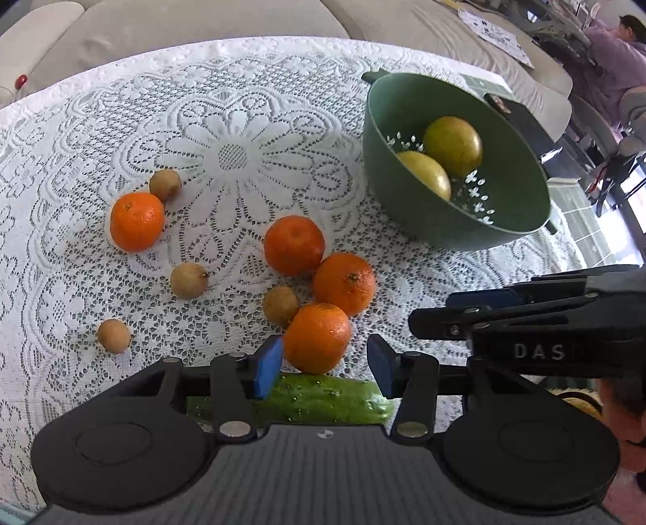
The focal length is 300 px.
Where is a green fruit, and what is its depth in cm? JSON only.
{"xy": [451, 141], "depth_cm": 26.5}
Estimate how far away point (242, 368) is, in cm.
10.0
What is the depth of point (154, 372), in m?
0.083
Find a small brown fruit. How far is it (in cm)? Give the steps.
Pixel: (189, 279)
Edge pixels: (188, 261), (188, 299)
Size in pixels = 299 - 261 = 38 px
True size ≈ 2.5 cm
Depth = focal length × true size / size in pixels = 300 × 2.5 / 38 = 19.7 cm
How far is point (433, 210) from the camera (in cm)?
19.5
